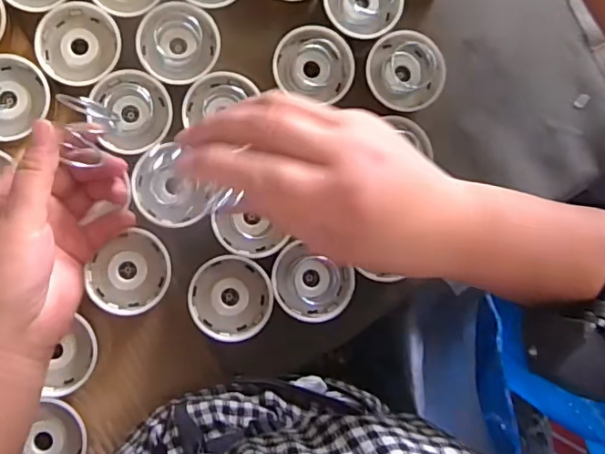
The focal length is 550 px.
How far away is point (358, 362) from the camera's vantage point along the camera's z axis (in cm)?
57.0

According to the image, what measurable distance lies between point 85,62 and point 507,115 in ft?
1.233

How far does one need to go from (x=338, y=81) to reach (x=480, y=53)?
145mm

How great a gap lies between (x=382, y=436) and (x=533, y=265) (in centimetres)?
11.9

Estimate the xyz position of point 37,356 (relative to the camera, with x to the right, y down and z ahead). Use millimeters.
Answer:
(-147, 72, 285)

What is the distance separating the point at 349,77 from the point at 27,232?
0.968 ft

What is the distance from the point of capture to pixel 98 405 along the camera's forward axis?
43.4cm

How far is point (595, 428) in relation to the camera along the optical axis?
51.3 centimetres

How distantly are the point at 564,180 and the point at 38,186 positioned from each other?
456 millimetres

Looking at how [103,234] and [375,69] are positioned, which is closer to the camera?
[103,234]

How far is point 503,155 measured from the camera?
52.6 centimetres

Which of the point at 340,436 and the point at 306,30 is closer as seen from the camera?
the point at 340,436

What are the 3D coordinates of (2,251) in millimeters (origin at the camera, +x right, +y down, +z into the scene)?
(-157, 13, 264)

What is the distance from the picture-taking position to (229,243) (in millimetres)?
450

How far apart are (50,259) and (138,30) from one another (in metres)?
0.221

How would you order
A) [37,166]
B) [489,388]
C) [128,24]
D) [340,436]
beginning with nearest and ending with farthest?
1. [37,166]
2. [340,436]
3. [128,24]
4. [489,388]

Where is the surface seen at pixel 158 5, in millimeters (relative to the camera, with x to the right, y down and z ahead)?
(-117, -178, 421)

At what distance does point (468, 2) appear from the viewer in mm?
521

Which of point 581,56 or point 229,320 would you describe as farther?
point 581,56

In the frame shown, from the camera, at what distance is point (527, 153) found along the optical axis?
53.0cm

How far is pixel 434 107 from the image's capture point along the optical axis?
0.514m

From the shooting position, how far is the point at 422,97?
0.491 meters

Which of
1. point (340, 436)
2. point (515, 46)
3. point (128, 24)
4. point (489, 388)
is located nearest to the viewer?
point (340, 436)
